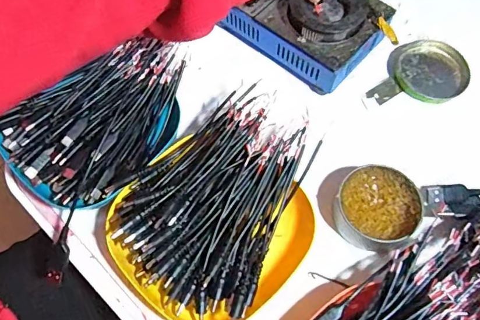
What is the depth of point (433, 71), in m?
0.41
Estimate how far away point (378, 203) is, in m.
0.33
